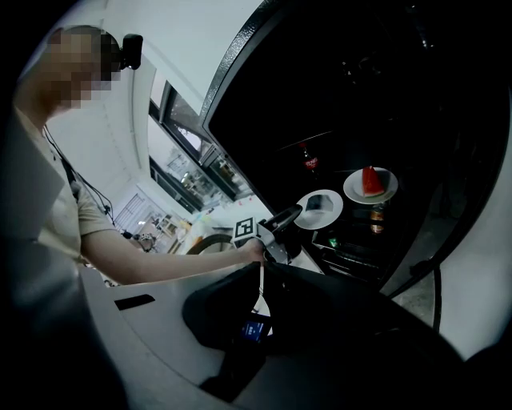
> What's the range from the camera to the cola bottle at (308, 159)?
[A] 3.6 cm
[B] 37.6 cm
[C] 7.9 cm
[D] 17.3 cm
B
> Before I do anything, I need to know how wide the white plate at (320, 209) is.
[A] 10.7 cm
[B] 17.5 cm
A
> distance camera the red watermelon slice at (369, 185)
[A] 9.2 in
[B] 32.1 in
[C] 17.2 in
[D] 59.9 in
A
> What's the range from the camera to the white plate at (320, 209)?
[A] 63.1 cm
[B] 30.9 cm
B
